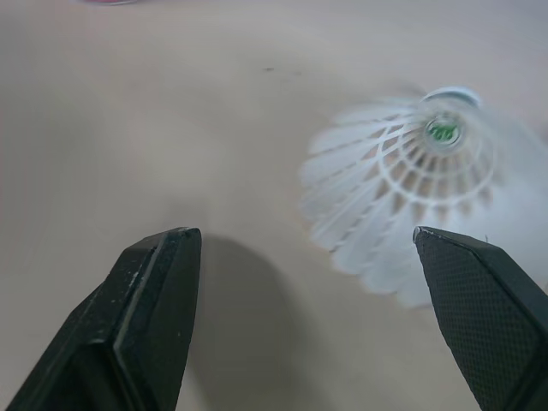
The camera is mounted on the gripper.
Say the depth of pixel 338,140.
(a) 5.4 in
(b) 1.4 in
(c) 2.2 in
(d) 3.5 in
(a) 5.4 in
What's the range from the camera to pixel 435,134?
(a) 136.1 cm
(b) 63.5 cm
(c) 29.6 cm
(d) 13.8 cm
(d) 13.8 cm
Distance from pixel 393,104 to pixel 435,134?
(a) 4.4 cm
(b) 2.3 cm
(b) 2.3 cm
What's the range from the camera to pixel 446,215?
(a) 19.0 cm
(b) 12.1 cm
(b) 12.1 cm
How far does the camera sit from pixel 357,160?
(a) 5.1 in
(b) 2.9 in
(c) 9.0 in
(a) 5.1 in
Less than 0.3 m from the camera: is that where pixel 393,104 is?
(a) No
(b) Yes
(b) Yes
